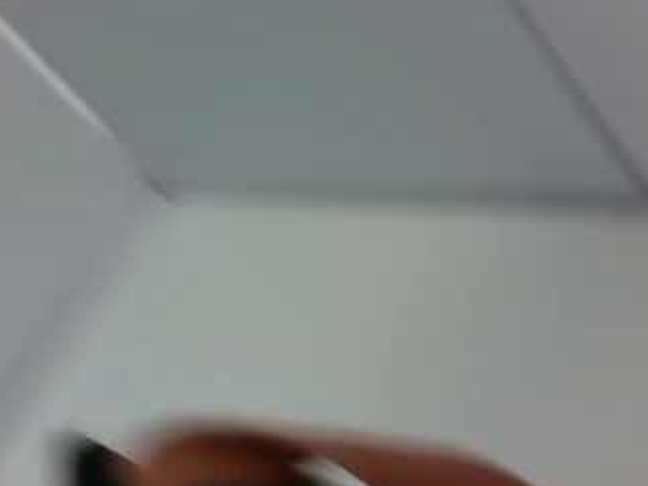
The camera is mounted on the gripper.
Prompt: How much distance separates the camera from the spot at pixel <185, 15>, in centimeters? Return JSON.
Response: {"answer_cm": 63.4}

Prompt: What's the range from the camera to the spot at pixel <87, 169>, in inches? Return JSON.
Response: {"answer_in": 32.5}

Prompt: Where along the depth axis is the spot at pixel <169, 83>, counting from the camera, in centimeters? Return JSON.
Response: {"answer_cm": 70.8}

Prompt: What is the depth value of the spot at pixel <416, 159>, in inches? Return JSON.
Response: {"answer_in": 24.7}

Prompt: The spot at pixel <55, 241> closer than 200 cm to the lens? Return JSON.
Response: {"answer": true}

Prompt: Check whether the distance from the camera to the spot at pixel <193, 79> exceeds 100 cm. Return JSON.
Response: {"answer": false}

